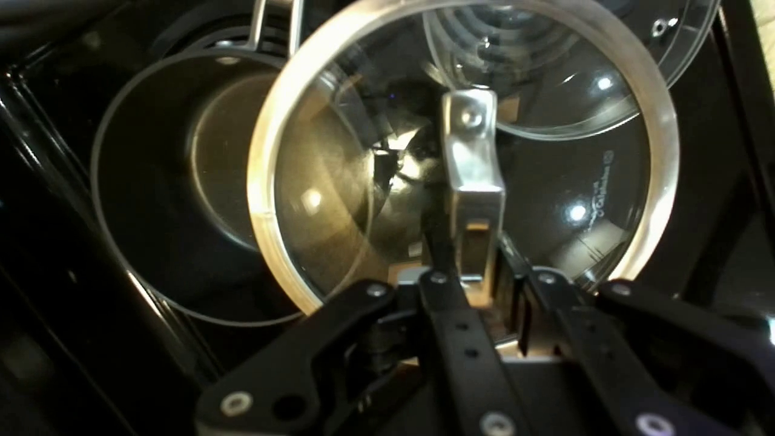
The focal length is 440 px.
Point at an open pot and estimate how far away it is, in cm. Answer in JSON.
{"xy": [152, 194], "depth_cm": 32.4}
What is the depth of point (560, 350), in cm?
10.2
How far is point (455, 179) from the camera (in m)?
0.152
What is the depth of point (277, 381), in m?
0.088
